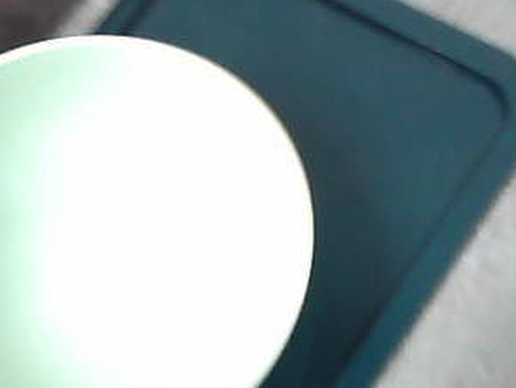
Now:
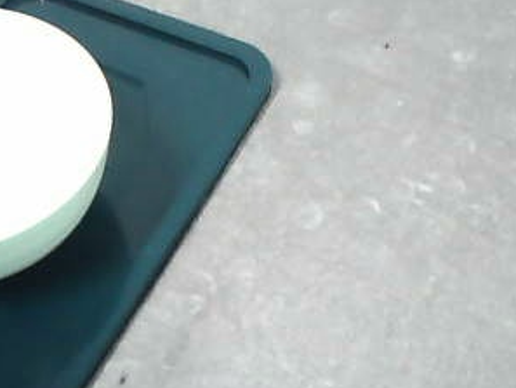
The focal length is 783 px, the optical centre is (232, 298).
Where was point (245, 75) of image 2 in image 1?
[500, 104]
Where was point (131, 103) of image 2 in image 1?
[335, 142]
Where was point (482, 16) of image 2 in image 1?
out of view
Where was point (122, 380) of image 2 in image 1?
out of view
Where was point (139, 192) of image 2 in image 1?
[334, 292]
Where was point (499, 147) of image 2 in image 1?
out of view
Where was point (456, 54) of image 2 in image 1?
out of view
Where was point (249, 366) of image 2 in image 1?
out of view
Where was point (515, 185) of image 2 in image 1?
out of view
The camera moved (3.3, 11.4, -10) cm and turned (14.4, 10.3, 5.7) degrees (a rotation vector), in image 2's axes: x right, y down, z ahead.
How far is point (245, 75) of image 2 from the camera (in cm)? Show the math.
In image 1: (500, 104)
Lens distortion: small
With the camera's turn undone = (500, 104) rotated by (-14.4, -10.3, -5.7) degrees = (335, 292)
Disparity in y = 292 - 75 = 217 px
Pixels from centre = 292 - 298 = -6 px
Depth = (focal length × move down - pixels from centre × move ahead) / disparity = (783 × 11.4 - (-6) × (-10)) / 217 = (8926.2 - 60) / 217 = 8866.2 / 217 = 40.9 cm
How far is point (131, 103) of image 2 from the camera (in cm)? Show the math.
In image 1: (335, 142)
Lens distortion: small
With the camera's turn undone = (335, 142) rotated by (-14.4, -10.3, -5.7) degrees = (187, 339)
Disparity in y = 339 - 103 = 236 px
Pixels from centre = 339 - 298 = 41 px
Depth = (focal length × move down - pixels from centre × move ahead) / disparity = (783 × 11.4 - 41 × (-10)) / 236 = (8926.2 - (-410)) / 236 = 9336.2 / 236 = 39.6 cm
